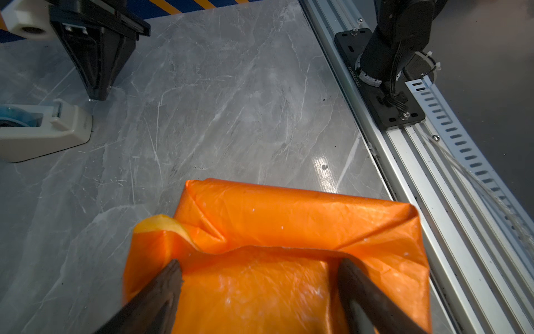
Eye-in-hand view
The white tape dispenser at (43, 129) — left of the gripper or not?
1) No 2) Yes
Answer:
2
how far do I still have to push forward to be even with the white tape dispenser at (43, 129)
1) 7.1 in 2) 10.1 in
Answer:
1
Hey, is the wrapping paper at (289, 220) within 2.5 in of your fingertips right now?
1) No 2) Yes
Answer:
2
